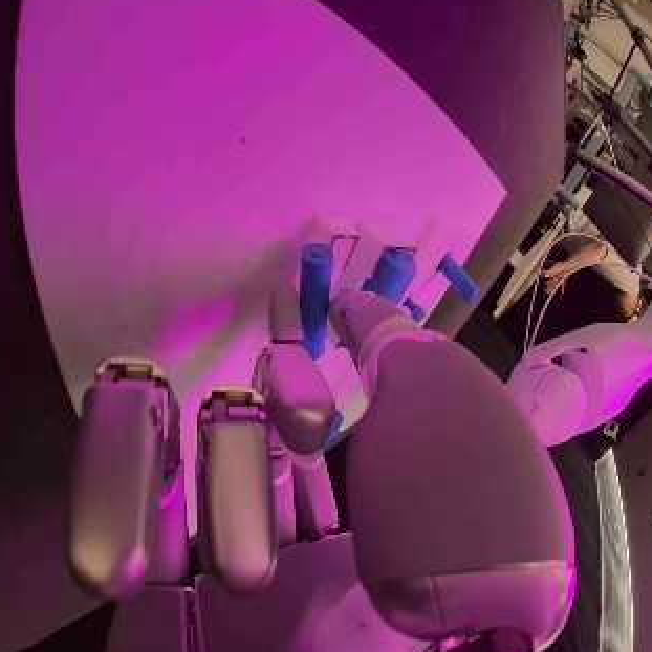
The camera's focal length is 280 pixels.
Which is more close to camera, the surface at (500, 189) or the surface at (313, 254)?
the surface at (313, 254)
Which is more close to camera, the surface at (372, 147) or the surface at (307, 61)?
the surface at (307, 61)
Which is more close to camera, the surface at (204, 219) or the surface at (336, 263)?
the surface at (204, 219)
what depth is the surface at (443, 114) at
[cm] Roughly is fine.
roughly 14 centimetres
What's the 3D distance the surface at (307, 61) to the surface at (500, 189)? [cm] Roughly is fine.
roughly 28 centimetres
